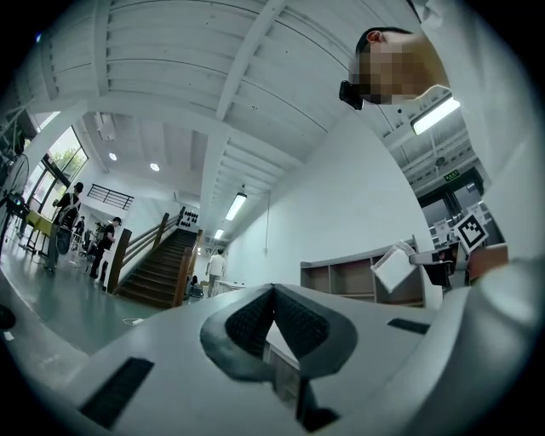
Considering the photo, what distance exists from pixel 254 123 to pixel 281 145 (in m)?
0.466

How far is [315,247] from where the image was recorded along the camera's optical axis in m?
1.209

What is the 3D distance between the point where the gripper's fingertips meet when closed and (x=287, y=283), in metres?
1.499

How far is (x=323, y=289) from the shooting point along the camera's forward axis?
38.05 inches

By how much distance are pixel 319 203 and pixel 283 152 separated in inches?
34.65

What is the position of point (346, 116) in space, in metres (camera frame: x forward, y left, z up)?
(1.170, -0.906, 1.248)

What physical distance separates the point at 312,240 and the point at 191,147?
4020 mm

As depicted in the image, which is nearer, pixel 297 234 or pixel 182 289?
pixel 297 234

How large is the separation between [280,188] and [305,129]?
1047mm

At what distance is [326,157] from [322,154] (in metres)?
0.100

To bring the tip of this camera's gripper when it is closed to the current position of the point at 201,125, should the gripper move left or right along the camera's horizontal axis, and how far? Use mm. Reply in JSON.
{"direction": "left", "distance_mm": 845}

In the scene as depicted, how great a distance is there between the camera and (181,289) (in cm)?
199.8

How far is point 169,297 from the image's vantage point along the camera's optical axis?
2.036 m

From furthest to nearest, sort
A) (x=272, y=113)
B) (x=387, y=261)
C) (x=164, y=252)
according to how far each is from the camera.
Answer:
1. (x=164, y=252)
2. (x=272, y=113)
3. (x=387, y=261)

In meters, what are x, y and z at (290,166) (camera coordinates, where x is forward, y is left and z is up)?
(2.073, -0.334, 0.898)

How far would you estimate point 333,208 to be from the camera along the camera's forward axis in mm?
1127

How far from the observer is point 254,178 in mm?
2373

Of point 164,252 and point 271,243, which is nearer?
point 271,243

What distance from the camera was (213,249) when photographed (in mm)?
5502

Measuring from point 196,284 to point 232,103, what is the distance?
5045 mm

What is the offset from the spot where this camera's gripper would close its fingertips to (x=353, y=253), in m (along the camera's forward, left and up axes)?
(0.733, -0.607, -0.201)

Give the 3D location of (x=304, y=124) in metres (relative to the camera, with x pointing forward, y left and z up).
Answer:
(1.401, -0.427, 1.215)

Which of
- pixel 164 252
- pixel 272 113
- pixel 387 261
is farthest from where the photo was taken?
pixel 164 252

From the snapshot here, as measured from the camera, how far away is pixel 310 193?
1.482 m

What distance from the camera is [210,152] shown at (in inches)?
63.60

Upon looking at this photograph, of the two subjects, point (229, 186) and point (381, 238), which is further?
point (229, 186)

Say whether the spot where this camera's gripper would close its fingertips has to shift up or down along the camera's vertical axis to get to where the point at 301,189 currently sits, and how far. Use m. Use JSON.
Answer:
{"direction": "up", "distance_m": 0.453}
